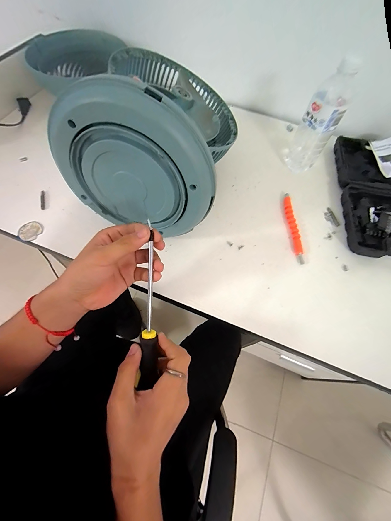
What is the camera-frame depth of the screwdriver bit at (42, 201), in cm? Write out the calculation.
Opposite edges: (42, 190), (42, 210)
Physical span across the line of sight ~ 4.1 cm
Apparent span = 210 - 190 = 20 px
Focal length ~ 220 px
Distance from the camera = focal length * physical span / apparent span = 220 * 4.1 / 20 = 45.1 cm
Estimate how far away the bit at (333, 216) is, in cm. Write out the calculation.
Opposite edges: (328, 207), (337, 226)
Physical span across the line of sight ~ 4.7 cm
Apparent span = sqrt((337 - 328)**2 + (226 - 207)**2) = 21 px
Distance from the camera = focal length * physical span / apparent span = 220 * 4.7 / 21 = 49.2 cm
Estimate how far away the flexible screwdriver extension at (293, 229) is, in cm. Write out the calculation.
Opposite edges: (284, 196), (302, 265)
Physical span across the line of sight ~ 14.7 cm
Apparent span = sqrt((302 - 284)**2 + (265 - 196)**2) = 71 px
Distance from the camera = focal length * physical span / apparent span = 220 * 14.7 / 71 = 45.5 cm
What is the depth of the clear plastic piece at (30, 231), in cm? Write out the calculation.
Opposite edges: (17, 231), (43, 231)
Physical span across the line of sight ~ 5.0 cm
Apparent span = 43 - 17 = 26 px
Distance from the camera = focal length * physical span / apparent span = 220 * 5.0 / 26 = 42.3 cm
